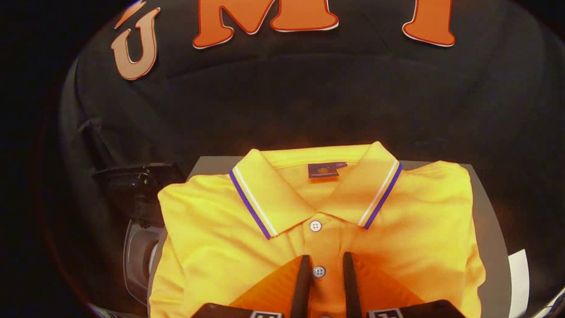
Input: Pixel column 256, row 141 is it farther from camera than the black cloth wall at pixel column 321, row 100? Write 1 for yes and 0 for no.
Output: 1
Input: Pixel column 412, row 75 is it farther from camera than pixel column 215, row 109? Write 1 for yes and 0 for no.
Output: 0
Input: Pixel column 374, row 116 is it farther from camera than pixel column 411, row 43? Write 1 for yes and 0 for no.
Output: 1
Input: Pixel column 431, row 47 is it farther from camera than pixel column 213, row 128? Write 1 for yes and 0 for no.
Output: 0
Input: How far off is pixel column 215, row 109 from the black cloth wall at pixel column 321, row 100? Answer in centimetres.
Output: 33.9
